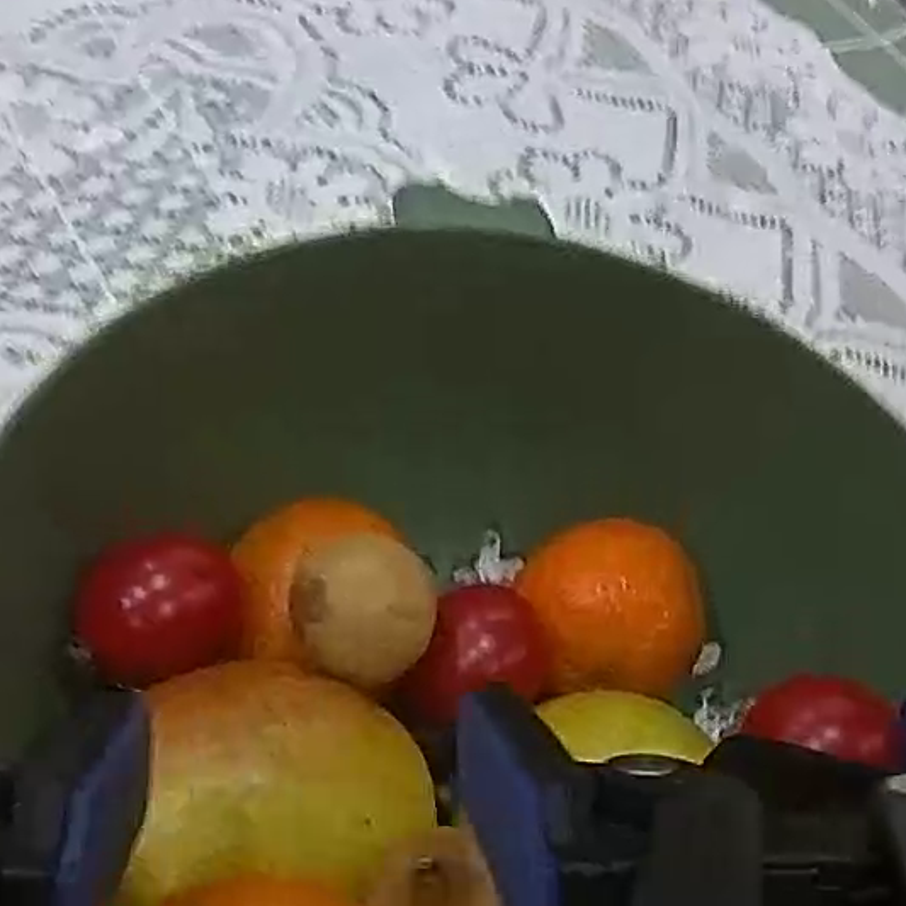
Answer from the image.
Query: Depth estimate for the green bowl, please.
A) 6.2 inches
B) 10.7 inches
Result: B)
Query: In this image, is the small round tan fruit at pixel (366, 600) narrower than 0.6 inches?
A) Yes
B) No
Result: B)
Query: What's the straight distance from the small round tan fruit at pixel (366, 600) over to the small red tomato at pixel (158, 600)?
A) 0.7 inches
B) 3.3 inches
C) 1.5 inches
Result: C)
